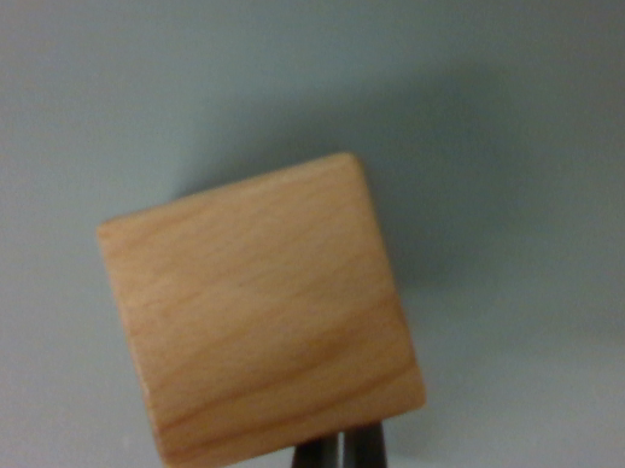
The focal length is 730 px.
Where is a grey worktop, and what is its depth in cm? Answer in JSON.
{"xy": [531, 34], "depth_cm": 15.9}
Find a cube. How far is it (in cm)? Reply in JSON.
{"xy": [260, 311], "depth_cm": 11.6}
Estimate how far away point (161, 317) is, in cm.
11.7
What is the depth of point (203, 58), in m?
0.159
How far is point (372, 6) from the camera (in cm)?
15.8
